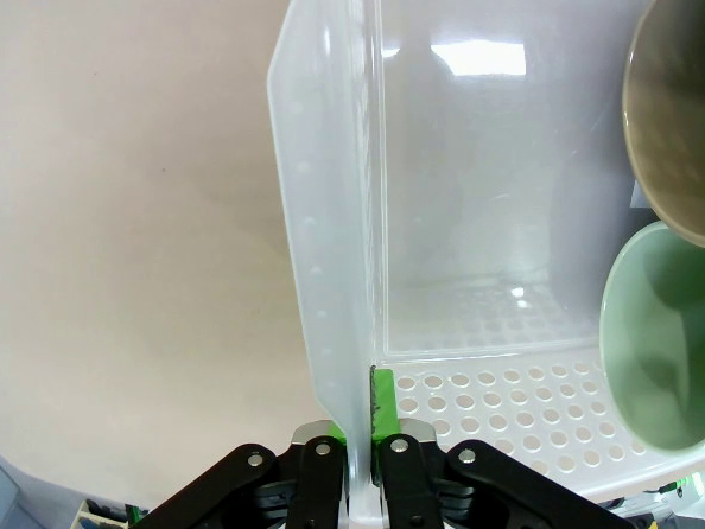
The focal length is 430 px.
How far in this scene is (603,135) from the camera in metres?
0.153

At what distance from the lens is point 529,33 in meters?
0.135

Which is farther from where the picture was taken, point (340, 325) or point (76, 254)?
point (76, 254)

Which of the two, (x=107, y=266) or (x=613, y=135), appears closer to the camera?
(x=613, y=135)

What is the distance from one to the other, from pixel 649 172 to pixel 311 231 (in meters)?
0.147

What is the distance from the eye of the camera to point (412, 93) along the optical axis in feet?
0.492

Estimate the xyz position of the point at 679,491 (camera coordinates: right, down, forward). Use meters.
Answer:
(0.531, 0.367, 0.478)

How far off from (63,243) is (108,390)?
111mm

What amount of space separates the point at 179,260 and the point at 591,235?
7.33 inches

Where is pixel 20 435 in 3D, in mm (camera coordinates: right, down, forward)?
(-325, 167, 306)

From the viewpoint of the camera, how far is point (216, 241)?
0.594 ft

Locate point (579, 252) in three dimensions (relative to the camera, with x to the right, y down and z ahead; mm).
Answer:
(102, -6, 175)

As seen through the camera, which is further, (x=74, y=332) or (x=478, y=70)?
(x=74, y=332)

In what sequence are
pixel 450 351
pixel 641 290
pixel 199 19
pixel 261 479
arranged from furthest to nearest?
1. pixel 450 351
2. pixel 641 290
3. pixel 199 19
4. pixel 261 479

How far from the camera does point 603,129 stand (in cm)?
15.1

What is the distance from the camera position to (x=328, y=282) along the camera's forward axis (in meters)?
0.088

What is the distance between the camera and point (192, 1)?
0.129 m

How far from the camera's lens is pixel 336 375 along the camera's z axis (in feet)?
0.313

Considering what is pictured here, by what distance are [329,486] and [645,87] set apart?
0.177 metres

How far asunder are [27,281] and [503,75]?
0.879ft

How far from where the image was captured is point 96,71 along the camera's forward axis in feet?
0.468

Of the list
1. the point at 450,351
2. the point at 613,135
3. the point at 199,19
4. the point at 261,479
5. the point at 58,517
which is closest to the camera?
the point at 261,479

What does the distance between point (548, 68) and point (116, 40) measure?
6.65 inches
